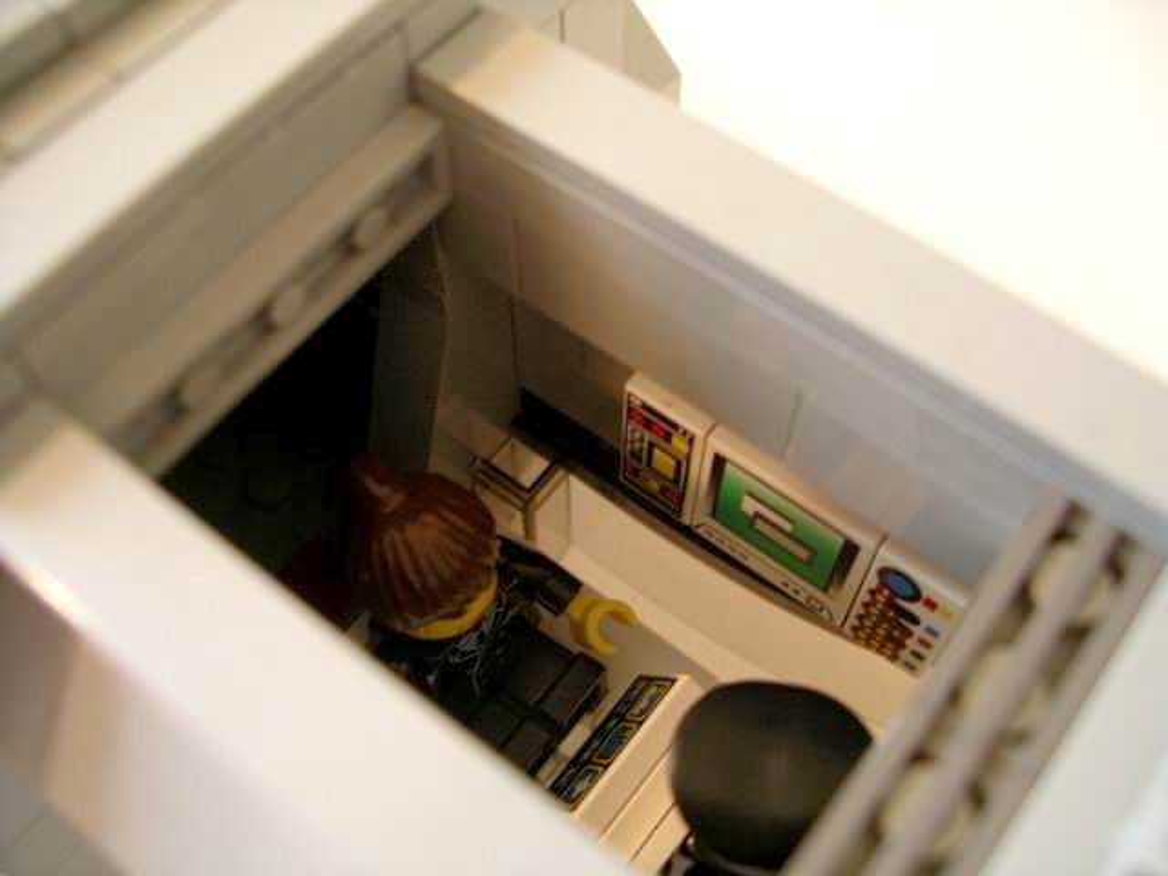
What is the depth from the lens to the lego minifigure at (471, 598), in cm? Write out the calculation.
Opposite edges: (344, 501), (604, 692)
True span across the line of sight ~ 2.9 cm
Span in pixels = sqrt((604 - 344)**2 + (692 - 501)**2) = 323 px
Focal length ~ 1250 px
Depth = focal length * true span / span in pixels = 1250 * 2.9 / 323 = 11.2 cm
